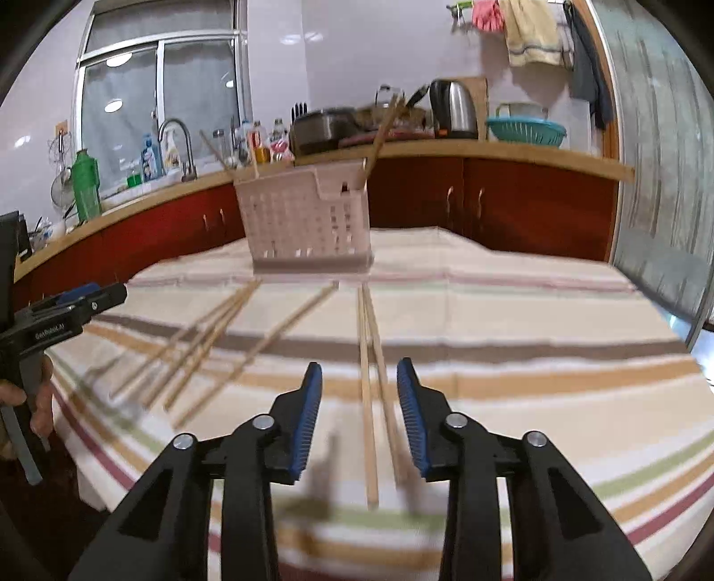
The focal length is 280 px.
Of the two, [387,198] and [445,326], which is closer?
[445,326]

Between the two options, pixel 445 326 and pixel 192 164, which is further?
pixel 192 164

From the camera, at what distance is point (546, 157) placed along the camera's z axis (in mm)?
408

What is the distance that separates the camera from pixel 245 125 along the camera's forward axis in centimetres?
123.1

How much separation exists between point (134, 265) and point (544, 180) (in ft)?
3.783

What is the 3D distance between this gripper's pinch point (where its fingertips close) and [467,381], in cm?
9.3

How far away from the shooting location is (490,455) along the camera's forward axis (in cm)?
6.0

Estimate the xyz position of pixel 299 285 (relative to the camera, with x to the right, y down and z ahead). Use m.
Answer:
(-0.076, -0.020, 0.345)

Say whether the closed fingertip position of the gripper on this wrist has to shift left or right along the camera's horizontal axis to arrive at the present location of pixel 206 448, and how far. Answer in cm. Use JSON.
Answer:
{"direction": "left", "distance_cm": 4.9}

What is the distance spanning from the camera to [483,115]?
0.830m

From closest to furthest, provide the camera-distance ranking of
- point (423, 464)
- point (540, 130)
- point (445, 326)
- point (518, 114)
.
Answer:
point (423, 464) < point (445, 326) < point (540, 130) < point (518, 114)

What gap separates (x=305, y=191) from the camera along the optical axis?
0.315 metres

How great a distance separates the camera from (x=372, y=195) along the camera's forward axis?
0.802 m

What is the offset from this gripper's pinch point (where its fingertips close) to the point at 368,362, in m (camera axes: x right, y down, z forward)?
(0.007, 0.012, 0.082)

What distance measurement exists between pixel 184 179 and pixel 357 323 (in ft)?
4.137

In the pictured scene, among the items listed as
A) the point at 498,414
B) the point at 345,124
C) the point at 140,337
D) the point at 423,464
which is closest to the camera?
the point at 423,464

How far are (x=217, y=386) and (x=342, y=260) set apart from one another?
8.84 inches

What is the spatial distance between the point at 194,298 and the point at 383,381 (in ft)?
1.020

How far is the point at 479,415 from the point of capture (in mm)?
152

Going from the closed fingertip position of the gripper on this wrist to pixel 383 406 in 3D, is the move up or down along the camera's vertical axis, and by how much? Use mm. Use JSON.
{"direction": "down", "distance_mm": 33}

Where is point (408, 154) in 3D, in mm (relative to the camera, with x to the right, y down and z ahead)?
(131, -388, 645)

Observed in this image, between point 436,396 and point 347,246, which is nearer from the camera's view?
point 436,396

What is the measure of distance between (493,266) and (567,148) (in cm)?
79.3

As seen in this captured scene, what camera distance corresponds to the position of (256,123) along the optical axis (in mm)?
1153

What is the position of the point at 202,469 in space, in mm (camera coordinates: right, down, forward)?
(-46, 50, 60)

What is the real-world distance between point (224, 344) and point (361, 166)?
27.5 cm

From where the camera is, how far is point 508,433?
0.445ft
